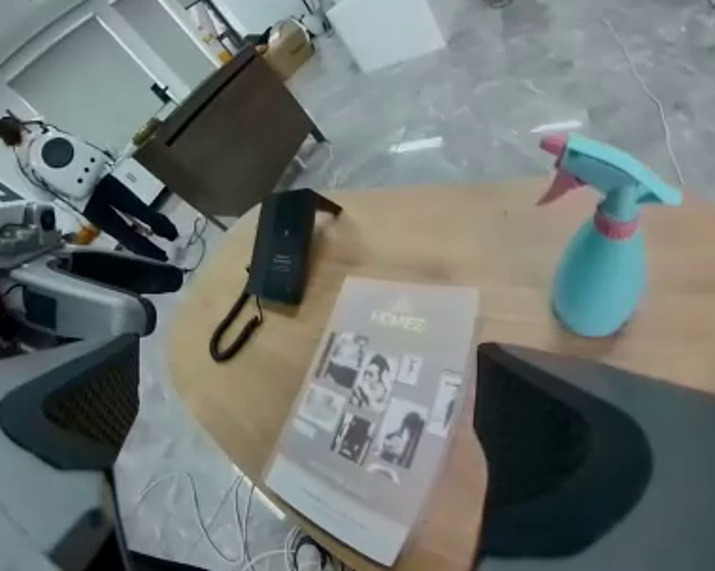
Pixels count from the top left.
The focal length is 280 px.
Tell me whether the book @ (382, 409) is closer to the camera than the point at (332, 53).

yes

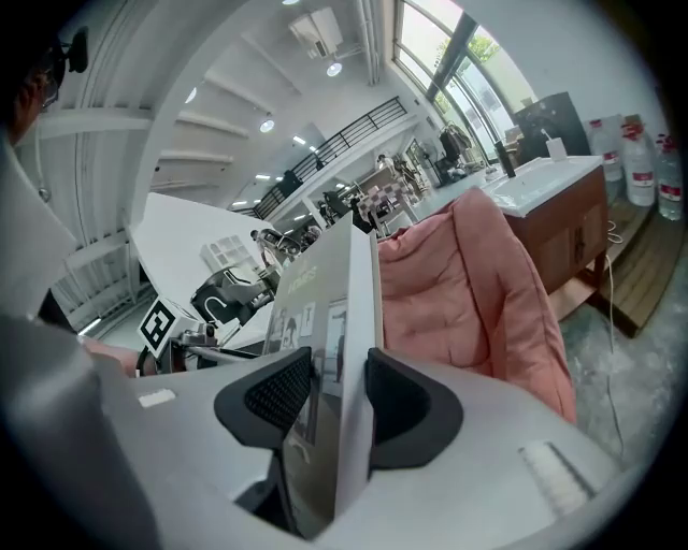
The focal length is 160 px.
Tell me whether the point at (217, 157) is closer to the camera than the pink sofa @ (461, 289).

no

